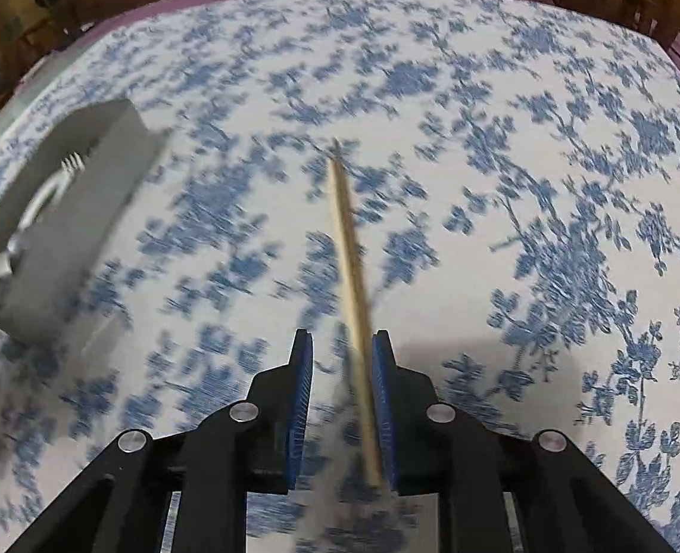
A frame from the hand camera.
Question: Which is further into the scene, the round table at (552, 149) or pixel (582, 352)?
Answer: The round table at (552, 149) is further away.

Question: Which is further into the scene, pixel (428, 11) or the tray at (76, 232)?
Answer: Pixel (428, 11) is further away.

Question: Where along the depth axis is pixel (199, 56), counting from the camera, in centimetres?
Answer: 37.2 centimetres or so.

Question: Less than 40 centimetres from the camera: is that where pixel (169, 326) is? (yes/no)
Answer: yes

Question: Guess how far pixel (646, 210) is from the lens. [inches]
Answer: It's roughly 7.2 inches from the lens.

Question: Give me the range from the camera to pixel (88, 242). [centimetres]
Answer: Close to 22.2 centimetres.

